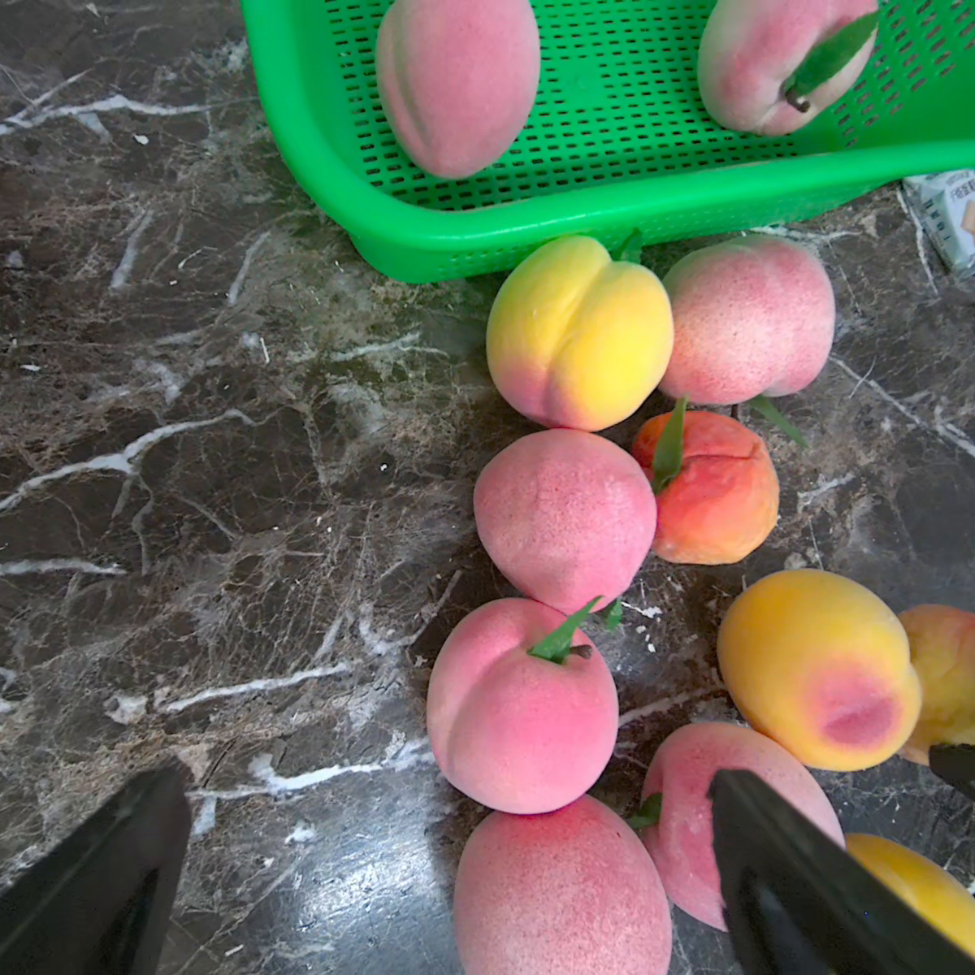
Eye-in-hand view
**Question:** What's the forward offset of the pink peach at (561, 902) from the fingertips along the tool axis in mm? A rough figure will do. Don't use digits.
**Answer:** forty-nine millimetres

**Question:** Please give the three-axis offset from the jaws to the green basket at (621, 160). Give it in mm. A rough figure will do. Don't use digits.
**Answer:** one hundred three millimetres right, one hundred two millimetres up, three hundred four millimetres forward

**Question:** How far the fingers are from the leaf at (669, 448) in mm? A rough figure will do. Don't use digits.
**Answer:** one hundred ninety-four millimetres

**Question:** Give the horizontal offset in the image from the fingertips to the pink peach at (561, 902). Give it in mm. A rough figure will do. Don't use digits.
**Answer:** forty-one millimetres right

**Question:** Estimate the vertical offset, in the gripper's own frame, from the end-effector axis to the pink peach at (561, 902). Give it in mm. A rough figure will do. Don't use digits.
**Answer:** one hundred twenty-four millimetres down

